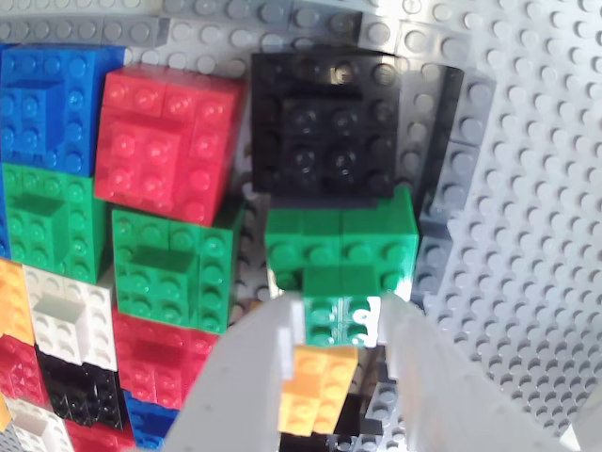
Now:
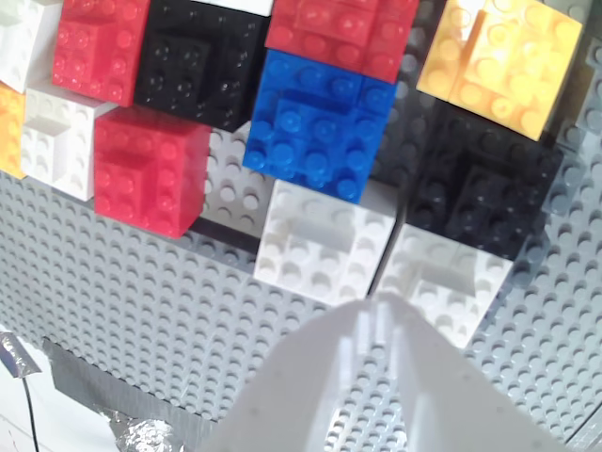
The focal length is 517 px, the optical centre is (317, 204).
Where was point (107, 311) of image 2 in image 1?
out of view
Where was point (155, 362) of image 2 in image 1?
out of view
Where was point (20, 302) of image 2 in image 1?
out of view
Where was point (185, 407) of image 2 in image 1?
out of view
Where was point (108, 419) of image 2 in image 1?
out of view
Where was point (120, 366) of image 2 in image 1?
out of view
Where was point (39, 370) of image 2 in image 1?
out of view
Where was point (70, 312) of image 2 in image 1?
out of view
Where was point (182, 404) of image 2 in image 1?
out of view
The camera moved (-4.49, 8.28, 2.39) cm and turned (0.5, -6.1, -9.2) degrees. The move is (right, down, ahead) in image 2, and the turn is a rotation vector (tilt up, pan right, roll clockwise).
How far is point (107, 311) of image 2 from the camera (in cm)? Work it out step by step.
Match in image 1: out of view, so can't triangulate
Depth by eye ~ 19.5 cm
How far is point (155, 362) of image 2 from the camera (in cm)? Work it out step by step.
Match in image 1: out of view, so can't triangulate
Depth by eye ~ 20.3 cm
